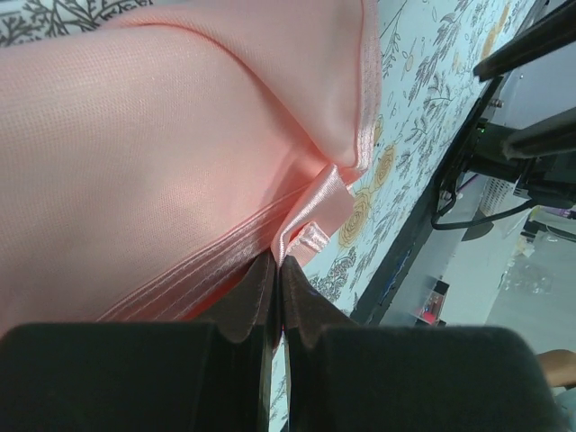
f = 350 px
### In this picture, how far from the camera is the point at x=110, y=146?
(a) 109 mm (b) 158 mm (c) 75 mm
(c) 75 mm

### Farther one, the point at x=225, y=228 or the point at x=19, y=192?
(a) the point at x=225, y=228 (b) the point at x=19, y=192
(a) the point at x=225, y=228

### Now find how far the point at x=514, y=60 is from the point at x=121, y=285.
(a) 119 mm (b) 190 mm (c) 302 mm (d) 75 mm
(a) 119 mm

### Can you estimate how far the point at x=401, y=163 is from the point at x=19, y=192?
(a) 123 mm (b) 485 mm (c) 245 mm (d) 62 mm
(c) 245 mm

### the point at x=401, y=163 or the point at x=514, y=60 nearer to camera
(a) the point at x=514, y=60 (b) the point at x=401, y=163
(a) the point at x=514, y=60

### Has the point at x=557, y=129 got more than 60 mm of space between it and the camera?
(a) Yes (b) No
(a) Yes

### Tell me the distance between the point at x=225, y=228 and the point at x=110, y=146.
(a) 75 mm (b) 51 mm
(b) 51 mm

### Looking at this photo, what's the depth of the point at x=121, y=285?
(a) 724 mm (b) 367 mm (c) 95 mm (d) 186 mm
(c) 95 mm

